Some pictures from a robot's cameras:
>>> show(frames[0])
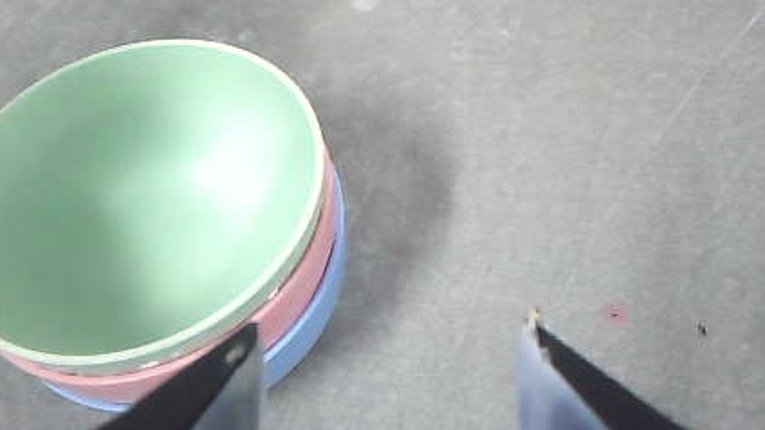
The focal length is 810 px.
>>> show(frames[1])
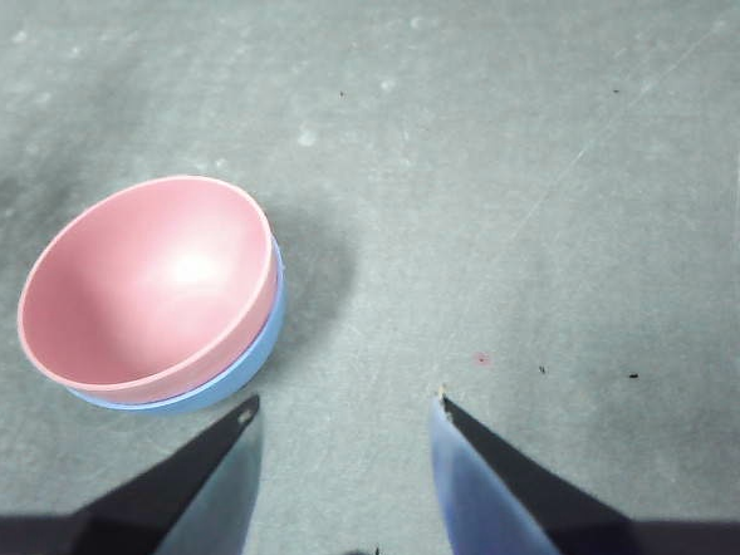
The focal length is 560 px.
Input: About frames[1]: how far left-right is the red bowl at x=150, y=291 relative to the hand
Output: 13.8 cm left
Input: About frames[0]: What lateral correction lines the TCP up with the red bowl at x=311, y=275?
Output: 3.1 cm left
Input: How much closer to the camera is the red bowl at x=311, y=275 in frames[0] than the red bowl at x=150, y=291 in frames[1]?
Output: 8.8 cm
